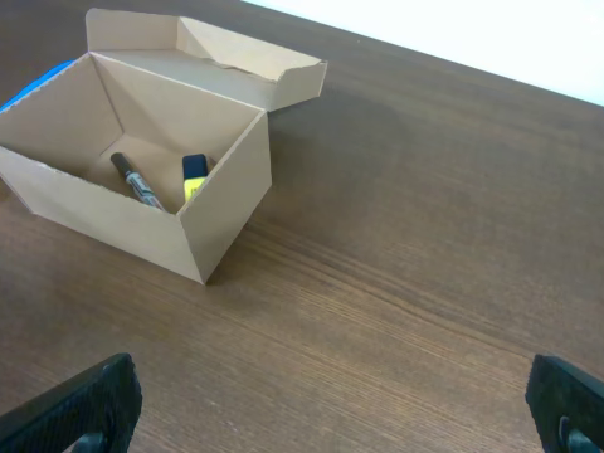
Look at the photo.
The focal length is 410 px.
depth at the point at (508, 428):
30.6 centimeters
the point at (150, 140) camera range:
47.5 centimeters
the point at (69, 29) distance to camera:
61.7 centimeters
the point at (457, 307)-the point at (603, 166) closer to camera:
the point at (457, 307)
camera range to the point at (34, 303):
36.8 centimeters
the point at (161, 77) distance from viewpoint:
39.2 centimeters
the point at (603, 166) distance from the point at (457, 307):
29.6 centimeters
